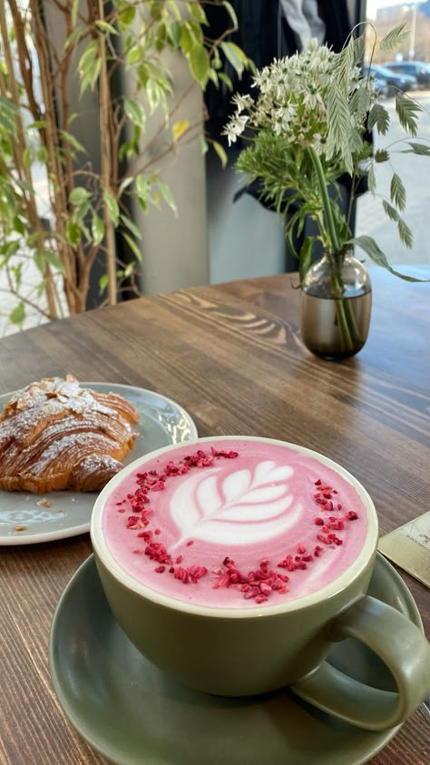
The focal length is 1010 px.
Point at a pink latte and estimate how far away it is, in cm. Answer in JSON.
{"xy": [234, 524], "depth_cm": 38.9}
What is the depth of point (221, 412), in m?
0.579
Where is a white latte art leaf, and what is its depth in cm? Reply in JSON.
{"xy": [235, 505], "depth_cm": 39.8}
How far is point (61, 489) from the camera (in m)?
0.508
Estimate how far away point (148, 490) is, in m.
0.410
